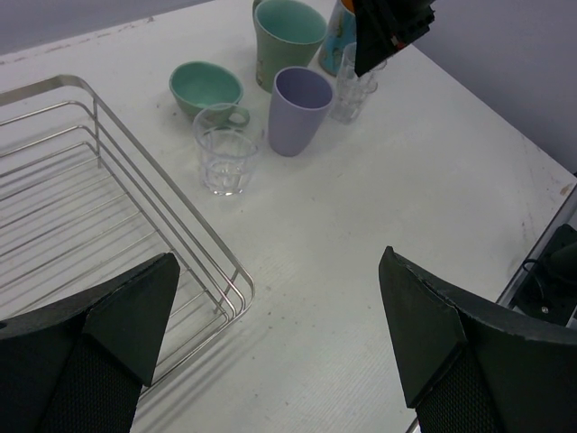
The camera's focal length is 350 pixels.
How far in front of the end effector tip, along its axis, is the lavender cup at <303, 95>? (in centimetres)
About 36.4 centimetres along the axis.
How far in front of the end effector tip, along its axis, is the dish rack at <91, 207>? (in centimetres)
About 20.2 centimetres along the axis.
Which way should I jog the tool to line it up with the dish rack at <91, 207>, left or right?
Left!
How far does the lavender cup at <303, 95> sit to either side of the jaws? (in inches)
Looks like 0.9 inches right.
